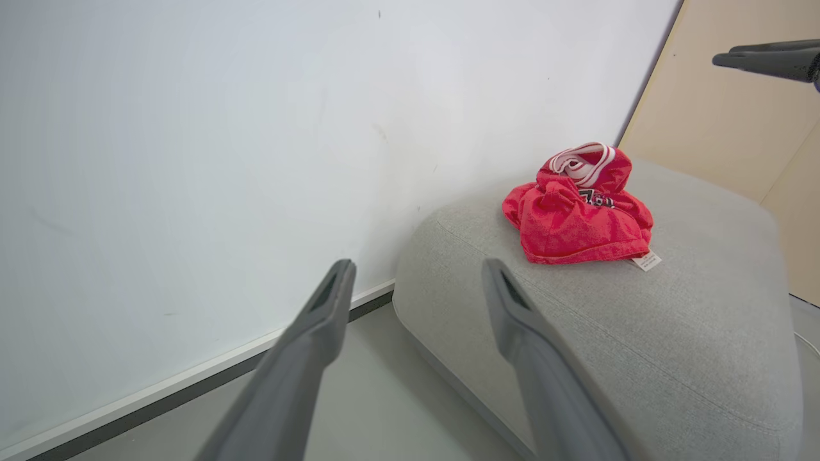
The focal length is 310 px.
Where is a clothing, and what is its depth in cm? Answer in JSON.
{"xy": [580, 218], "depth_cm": 39.8}
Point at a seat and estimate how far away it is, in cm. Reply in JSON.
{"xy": [640, 333], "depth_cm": 35.0}
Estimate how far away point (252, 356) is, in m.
0.570
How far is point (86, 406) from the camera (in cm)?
41.8
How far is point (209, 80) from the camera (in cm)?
34.1
